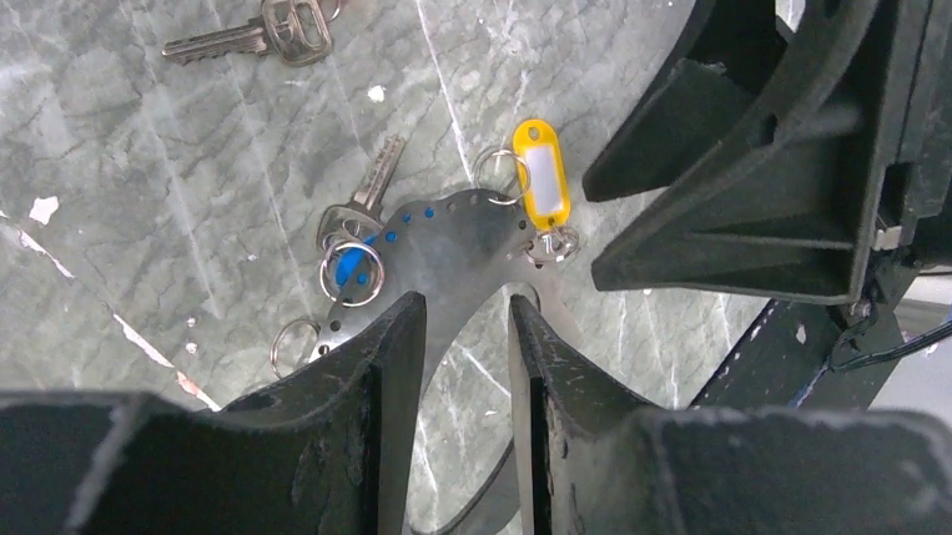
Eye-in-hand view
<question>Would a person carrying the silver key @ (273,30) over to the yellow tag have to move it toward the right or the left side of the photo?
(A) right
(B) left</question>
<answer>A</answer>
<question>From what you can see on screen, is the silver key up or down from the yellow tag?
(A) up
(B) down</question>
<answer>A</answer>
